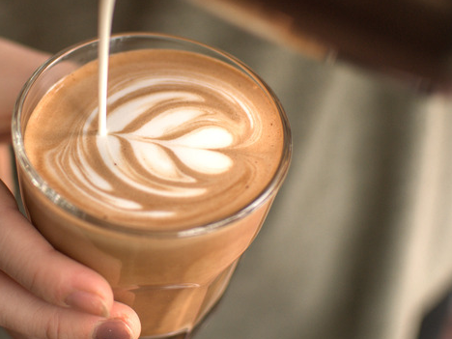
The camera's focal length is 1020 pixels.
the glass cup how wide 93 mm.
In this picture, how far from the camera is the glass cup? 301 mm.
